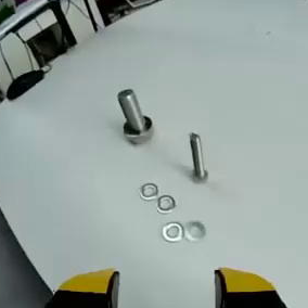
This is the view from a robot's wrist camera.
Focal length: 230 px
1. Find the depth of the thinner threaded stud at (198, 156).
about 0.202 metres
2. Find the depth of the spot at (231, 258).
about 0.172 metres
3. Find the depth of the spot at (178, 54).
about 0.411 metres
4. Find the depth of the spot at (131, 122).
about 0.260 metres
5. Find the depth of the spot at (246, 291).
about 0.074 metres
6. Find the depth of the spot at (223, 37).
about 0.432 metres
